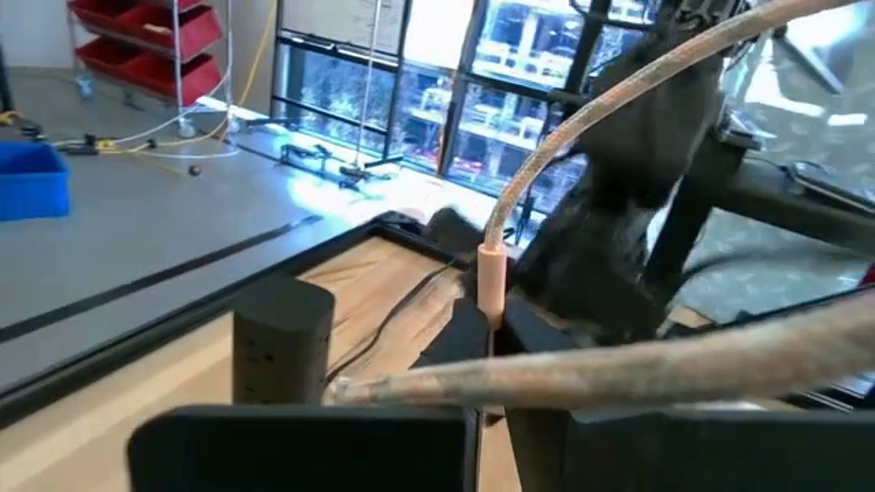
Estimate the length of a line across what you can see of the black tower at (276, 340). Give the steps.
True size: about 6.4 cm
Endpoints: (233, 340), (330, 340)
Size in pixels = 330 - 233 = 97 px
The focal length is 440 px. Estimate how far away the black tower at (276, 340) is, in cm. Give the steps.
Distance = focal length * true size / size in pixels = 440 * 6.4 / 97 = 29.0 cm
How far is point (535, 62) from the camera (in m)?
3.183
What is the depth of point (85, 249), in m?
1.982
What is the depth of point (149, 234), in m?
2.221
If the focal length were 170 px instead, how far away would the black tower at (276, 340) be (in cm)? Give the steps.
Distance = focal length * true size / size in pixels = 170 * 6.4 / 97 = 11.2 cm
